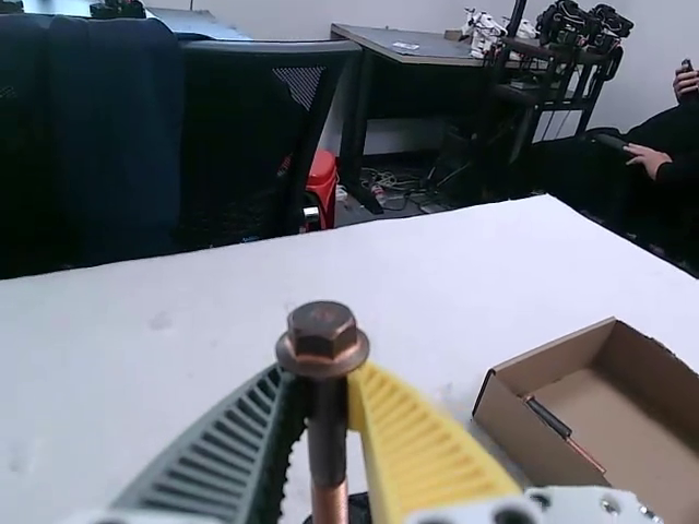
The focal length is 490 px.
Input: Report the depth value at the point at 480,137. A rough figure will do. Tell me briefly.
Output: 2440mm from the camera.
Input: Report the depth value at the point at 500,114. A rough figure will do. Tell me briefly.
Output: 2381mm from the camera.
Input: Report the depth value at the point at 78,221. A rough figure will do. Tell me briefly.
Output: 670mm from the camera.
Input: Report the depth value at the point at 11,96. A rough figure will do. Tell me briefly.
Output: 574mm from the camera.
